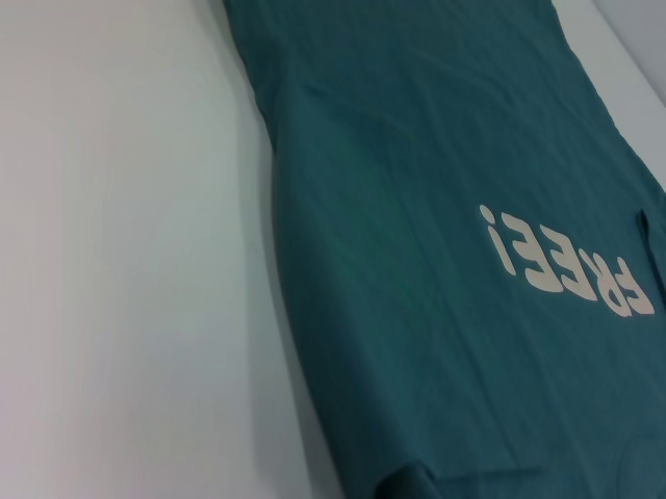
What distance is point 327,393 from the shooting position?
0.718 feet

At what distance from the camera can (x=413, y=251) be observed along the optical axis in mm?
298

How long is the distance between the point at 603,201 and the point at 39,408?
0.469 meters

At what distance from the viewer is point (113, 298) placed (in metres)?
0.192

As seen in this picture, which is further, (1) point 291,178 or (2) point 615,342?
(2) point 615,342

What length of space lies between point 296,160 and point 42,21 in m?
0.110

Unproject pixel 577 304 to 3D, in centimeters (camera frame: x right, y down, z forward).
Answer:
(14.7, 3.0, 37.6)

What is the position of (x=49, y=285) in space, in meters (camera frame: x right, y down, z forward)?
(-0.078, 0.009, 0.181)

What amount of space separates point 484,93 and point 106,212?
360 millimetres

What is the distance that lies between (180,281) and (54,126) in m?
0.067

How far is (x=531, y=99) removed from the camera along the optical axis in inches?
21.90

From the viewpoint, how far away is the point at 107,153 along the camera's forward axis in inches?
8.73

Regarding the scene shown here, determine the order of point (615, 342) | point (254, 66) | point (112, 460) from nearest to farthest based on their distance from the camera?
1. point (112, 460)
2. point (254, 66)
3. point (615, 342)

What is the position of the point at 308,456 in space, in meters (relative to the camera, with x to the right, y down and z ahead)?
(-0.006, 0.065, 0.204)

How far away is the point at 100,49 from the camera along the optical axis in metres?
0.248

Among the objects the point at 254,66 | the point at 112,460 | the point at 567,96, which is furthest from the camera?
the point at 567,96

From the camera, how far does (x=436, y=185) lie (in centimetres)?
35.1

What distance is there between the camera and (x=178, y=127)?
252 millimetres

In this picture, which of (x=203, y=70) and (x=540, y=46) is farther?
(x=540, y=46)

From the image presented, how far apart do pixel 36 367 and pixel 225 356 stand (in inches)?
2.27

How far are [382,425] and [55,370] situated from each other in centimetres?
10.2

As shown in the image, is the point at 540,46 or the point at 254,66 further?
the point at 540,46

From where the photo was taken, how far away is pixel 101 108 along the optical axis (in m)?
0.232
